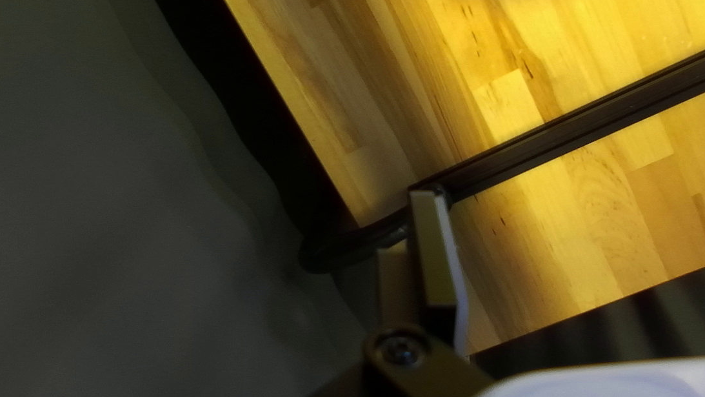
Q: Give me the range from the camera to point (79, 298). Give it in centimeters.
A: 37.7 centimeters.
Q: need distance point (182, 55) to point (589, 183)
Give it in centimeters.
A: 35.4 centimeters.
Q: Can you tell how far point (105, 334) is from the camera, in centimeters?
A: 38.1 centimeters.
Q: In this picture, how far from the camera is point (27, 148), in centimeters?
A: 39.2 centimeters.
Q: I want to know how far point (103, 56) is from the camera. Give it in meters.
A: 0.500 meters.
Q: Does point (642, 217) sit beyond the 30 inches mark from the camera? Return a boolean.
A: False
